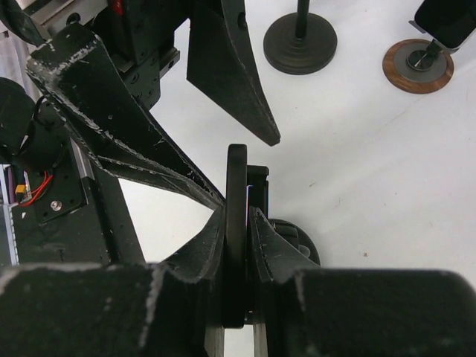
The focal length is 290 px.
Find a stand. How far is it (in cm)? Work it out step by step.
Pixel: (301, 39)
Opposite edges: (273, 67), (326, 20)
Apparent size = √((326 − 273)² + (67 − 20)²) = 71 px
Real size ≈ 11.2 cm
Depth = focal length × real size / apparent size = 290 × 11.2 / 71 = 45.7 cm
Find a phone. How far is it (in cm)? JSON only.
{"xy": [448, 20], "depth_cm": 33.4}
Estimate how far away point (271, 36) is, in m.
0.448
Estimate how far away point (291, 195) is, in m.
0.375
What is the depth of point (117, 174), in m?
0.172
